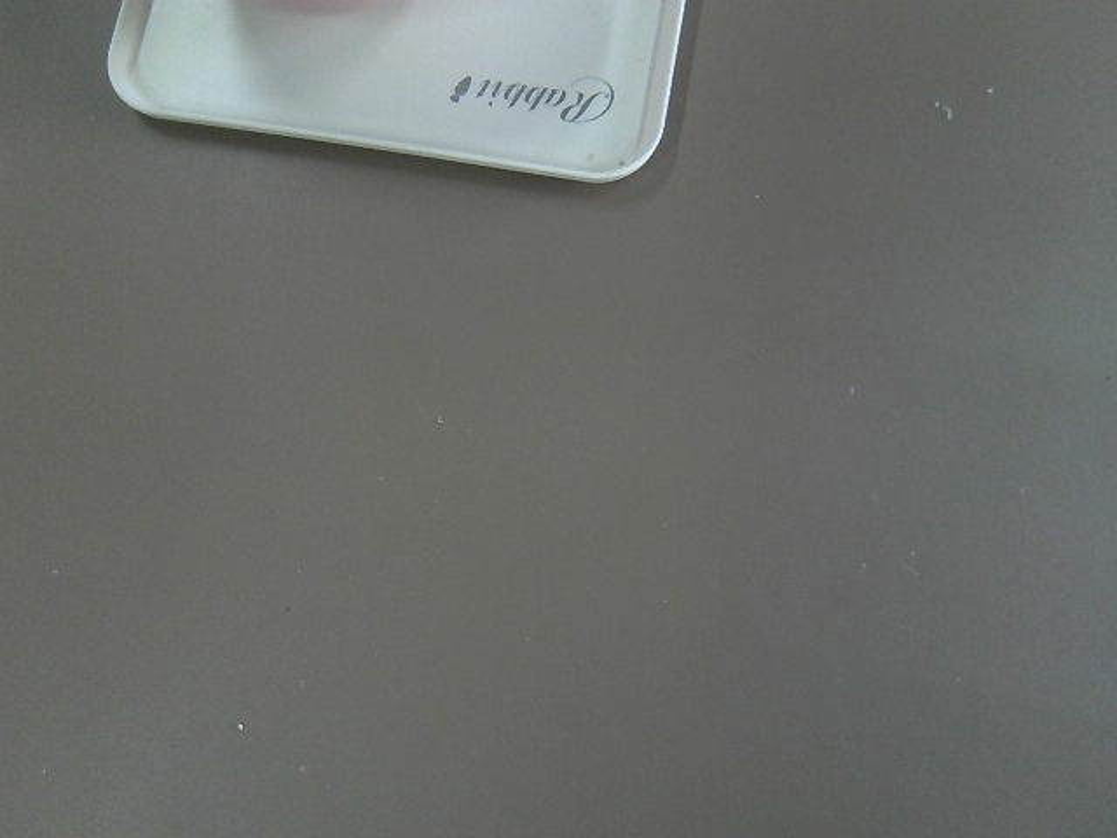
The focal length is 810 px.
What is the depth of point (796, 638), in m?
0.395
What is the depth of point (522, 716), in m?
0.396
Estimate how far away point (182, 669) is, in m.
0.406
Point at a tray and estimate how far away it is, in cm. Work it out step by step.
Position in the image: (400, 79)
Opposite edges: (114, 91), (671, 91)
Size in the image = 671 - 114 = 557 px
True size ≈ 30.1 cm
Depth = focal length · true size / size in the image = 810 · 30.1 / 557 = 43.8 cm
